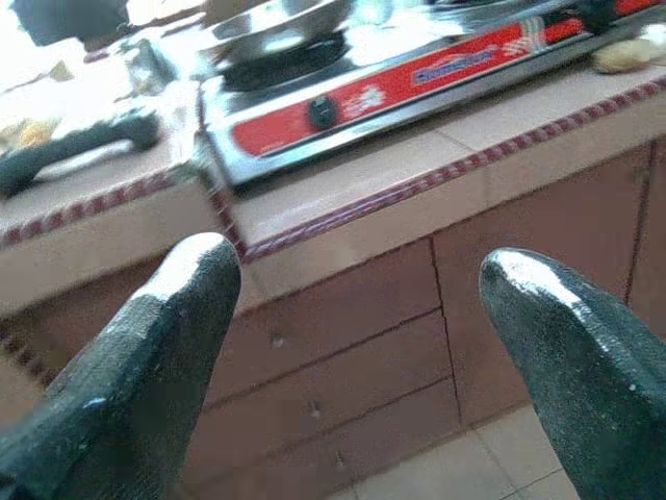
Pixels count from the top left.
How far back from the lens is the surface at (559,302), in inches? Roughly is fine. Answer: Close to 3 inches.
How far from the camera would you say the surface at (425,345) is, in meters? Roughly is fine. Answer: Around 0.69 meters.
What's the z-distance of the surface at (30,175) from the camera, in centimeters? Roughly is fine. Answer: Roughly 46 centimeters.
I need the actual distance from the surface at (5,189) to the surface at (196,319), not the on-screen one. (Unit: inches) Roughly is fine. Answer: 20 inches
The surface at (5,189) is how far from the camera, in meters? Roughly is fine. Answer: It's about 0.45 meters away.
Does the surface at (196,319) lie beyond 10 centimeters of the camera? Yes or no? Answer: no
